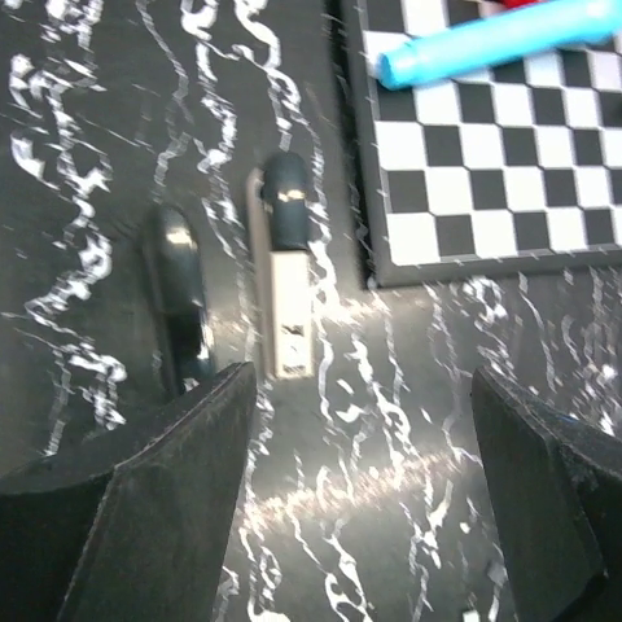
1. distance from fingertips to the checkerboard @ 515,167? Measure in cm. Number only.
32.5
